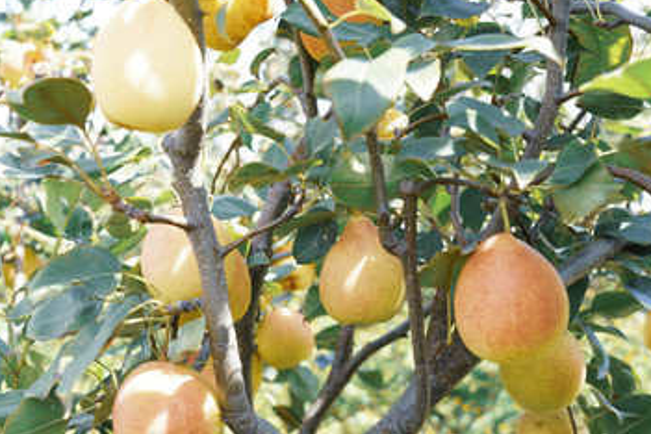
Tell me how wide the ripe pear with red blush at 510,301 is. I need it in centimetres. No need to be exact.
The estimated width of the ripe pear with red blush at 510,301 is 8 cm.
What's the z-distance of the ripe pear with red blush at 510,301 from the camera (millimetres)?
The z-distance from the camera to the ripe pear with red blush at 510,301 is 880 mm.
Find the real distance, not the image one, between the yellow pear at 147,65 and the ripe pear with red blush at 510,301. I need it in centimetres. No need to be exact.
The Euclidean distance from the yellow pear at 147,65 to the ripe pear with red blush at 510,301 measures 31 cm.
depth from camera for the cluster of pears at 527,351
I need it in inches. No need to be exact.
In this image, the depth of the cluster of pears at 527,351 is roughly 35 in.
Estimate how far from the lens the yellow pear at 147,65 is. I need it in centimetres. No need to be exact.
The yellow pear at 147,65 appears at a camera distance of 78 cm.
